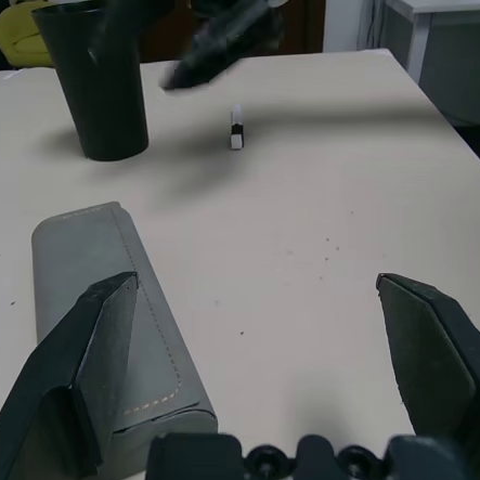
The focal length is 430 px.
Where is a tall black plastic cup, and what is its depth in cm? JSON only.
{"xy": [102, 87], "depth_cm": 33.7}
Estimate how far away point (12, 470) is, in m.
0.063
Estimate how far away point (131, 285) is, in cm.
12.2
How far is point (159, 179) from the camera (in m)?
0.341
